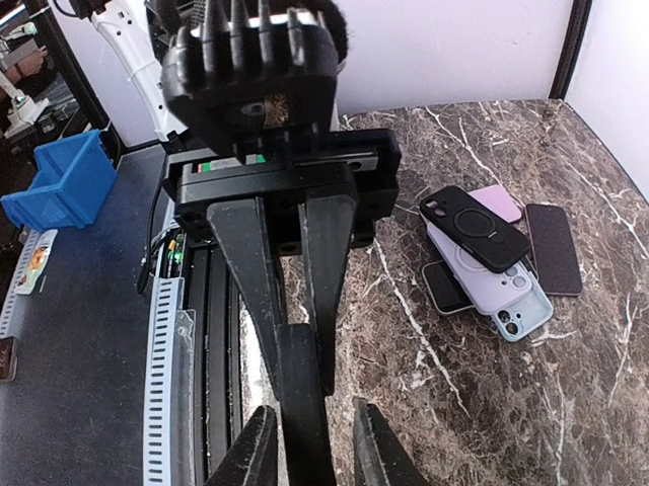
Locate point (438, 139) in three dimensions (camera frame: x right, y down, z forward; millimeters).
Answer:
(212, -181, 556)

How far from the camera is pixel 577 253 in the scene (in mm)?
396

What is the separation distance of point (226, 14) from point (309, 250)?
8.4 centimetres

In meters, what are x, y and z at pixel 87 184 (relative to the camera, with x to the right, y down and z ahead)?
(-0.409, -0.107, 0.528)

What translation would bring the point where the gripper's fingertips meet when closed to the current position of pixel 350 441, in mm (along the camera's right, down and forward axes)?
(36, 151, 223)

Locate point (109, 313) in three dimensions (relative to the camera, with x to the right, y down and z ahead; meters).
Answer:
(-0.299, 0.101, 0.438)

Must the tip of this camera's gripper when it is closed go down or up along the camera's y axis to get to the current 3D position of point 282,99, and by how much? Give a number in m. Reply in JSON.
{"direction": "up", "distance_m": 0.082}

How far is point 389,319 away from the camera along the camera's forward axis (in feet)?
1.278

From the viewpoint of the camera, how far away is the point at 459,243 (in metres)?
0.398

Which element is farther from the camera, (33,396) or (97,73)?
(97,73)

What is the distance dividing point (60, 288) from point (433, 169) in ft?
2.117

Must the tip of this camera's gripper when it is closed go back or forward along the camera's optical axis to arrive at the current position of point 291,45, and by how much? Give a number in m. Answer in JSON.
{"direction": "back", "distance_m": 0.039}

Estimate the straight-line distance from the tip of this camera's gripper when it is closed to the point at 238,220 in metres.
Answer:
0.073

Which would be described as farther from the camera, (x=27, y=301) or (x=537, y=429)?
(x=27, y=301)

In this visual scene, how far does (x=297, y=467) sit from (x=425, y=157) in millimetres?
525

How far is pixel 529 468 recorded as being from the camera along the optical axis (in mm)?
265

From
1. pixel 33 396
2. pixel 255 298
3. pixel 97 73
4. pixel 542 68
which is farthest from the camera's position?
pixel 542 68

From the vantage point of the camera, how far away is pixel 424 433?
310mm

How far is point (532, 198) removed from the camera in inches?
18.09

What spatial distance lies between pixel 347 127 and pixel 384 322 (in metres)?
0.369

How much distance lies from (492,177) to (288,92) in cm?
51.8

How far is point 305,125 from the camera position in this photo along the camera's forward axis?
0.284ft

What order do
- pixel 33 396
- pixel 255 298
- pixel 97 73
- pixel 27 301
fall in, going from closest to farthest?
pixel 255 298
pixel 33 396
pixel 27 301
pixel 97 73

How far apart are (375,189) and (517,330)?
1.002 feet

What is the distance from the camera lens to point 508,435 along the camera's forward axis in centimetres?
29.1

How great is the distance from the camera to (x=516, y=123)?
563 mm
